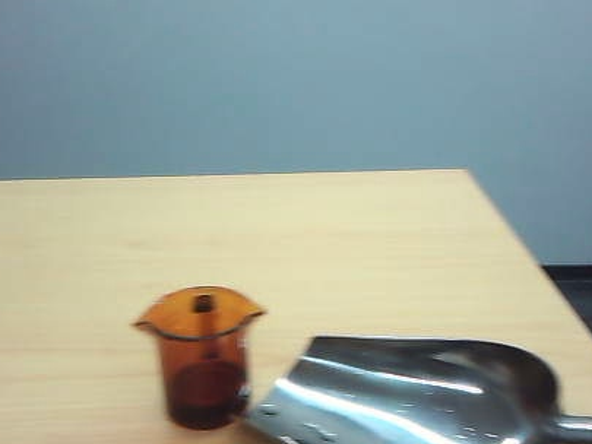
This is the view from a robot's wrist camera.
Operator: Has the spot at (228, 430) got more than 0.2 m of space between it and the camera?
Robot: yes
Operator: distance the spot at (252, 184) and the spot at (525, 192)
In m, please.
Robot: 1.45
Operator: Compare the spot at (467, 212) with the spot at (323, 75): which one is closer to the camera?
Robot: spot at (467, 212)
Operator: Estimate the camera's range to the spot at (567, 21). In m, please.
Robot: 1.78
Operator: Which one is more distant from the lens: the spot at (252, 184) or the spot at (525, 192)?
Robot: spot at (525, 192)
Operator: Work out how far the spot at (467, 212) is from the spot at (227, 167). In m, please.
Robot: 1.30
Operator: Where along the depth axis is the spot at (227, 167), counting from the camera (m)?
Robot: 1.89
